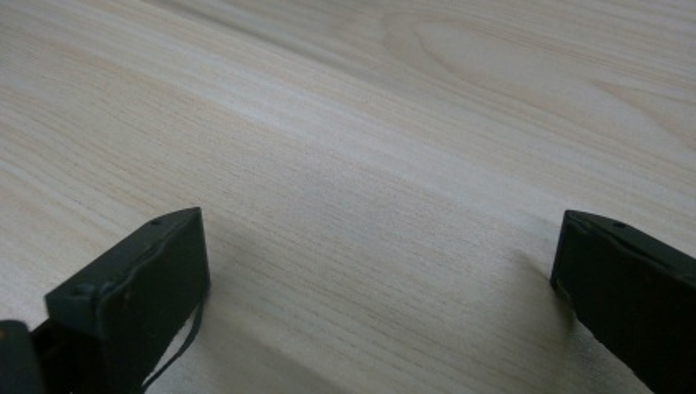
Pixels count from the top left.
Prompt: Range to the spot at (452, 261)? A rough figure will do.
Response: 10 centimetres

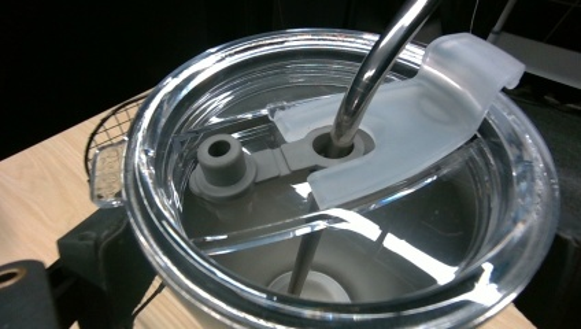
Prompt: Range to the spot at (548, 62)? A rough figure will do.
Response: 146 centimetres

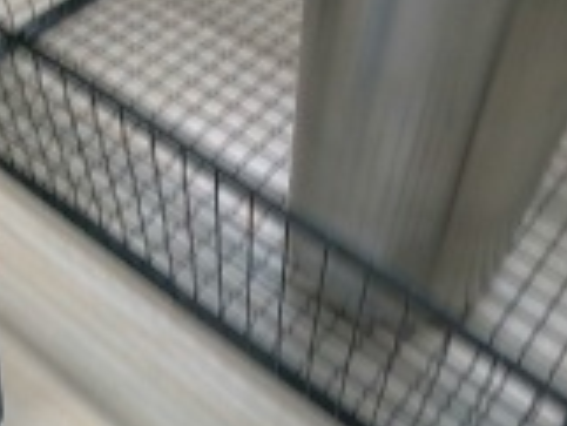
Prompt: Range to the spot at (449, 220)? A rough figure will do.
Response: 23 centimetres

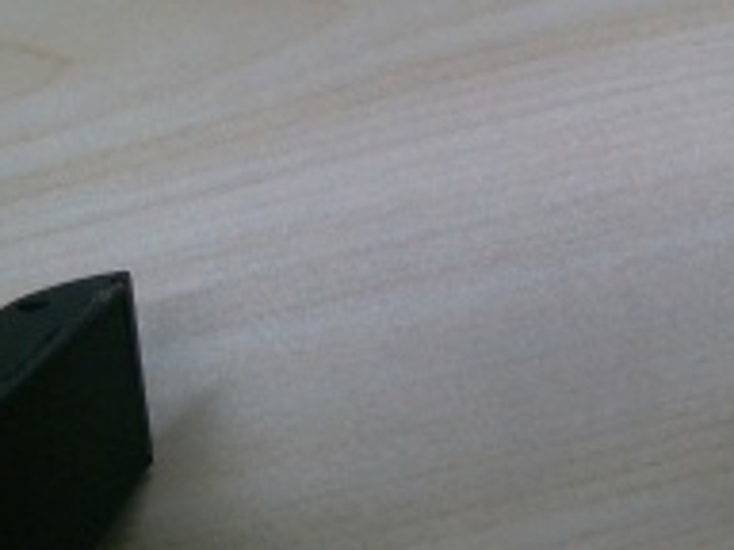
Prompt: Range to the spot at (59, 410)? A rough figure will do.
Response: 7 centimetres

